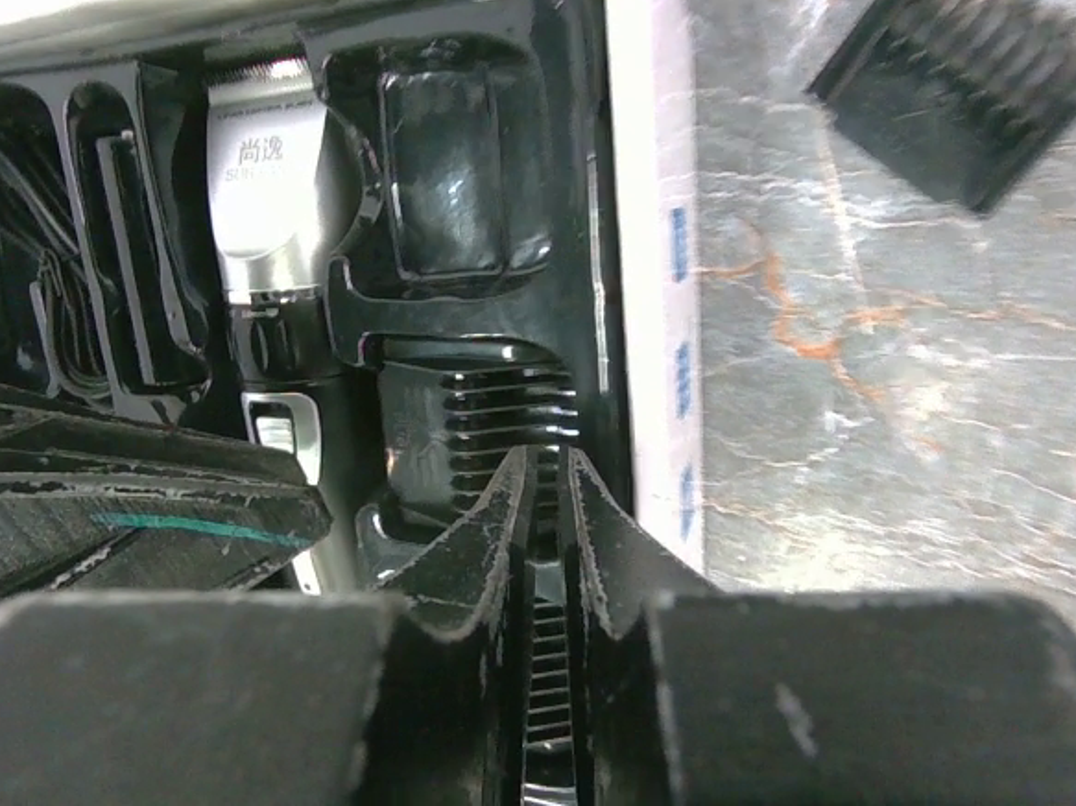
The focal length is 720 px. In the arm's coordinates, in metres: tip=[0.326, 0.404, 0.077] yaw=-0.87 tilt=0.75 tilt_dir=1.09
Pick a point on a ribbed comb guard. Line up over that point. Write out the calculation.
Ribbed comb guard: at (960, 76)
Going straight down, the gripper lands at: (563, 452)
Offset right in the picture ≈ 0.077 m
Offset up in the picture ≈ 0.080 m
Picture right, in the arm's axes = (cos(yaw), sin(yaw)) = (cos(-0.87), sin(-0.87)) = (0.645, -0.764)
Picture up, in the arm's axes = (-sin(yaw), cos(yaw)) = (0.764, 0.645)
Move = offset right × picture right + offset up × picture up = 0.077 × (0.645, -0.764) + 0.080 × (0.764, 0.645) = (0.111, -0.007) m
New position = tip + move = (0.326, 0.404) + (0.111, -0.007) = (0.437, 0.397) m
Distance to move = √(0.111² + (-0.007)²) = 0.111 m
Lined up before the move (within 0.02 m)? 0.111 ≥ 0.02, so no
